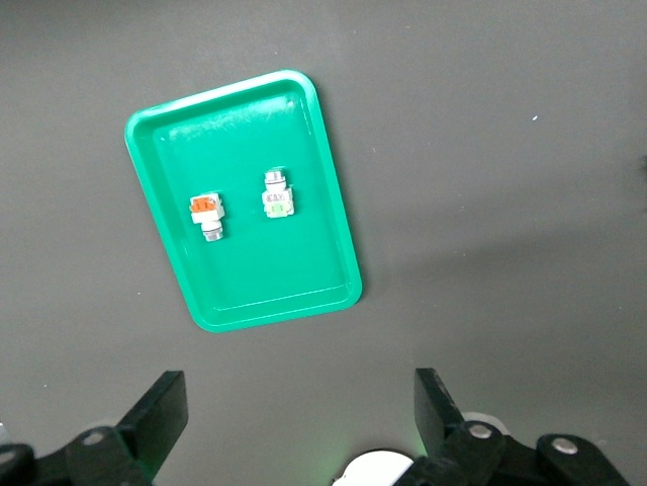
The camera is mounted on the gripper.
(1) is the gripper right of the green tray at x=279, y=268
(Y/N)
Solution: Y.
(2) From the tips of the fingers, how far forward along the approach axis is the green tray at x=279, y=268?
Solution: 424mm.
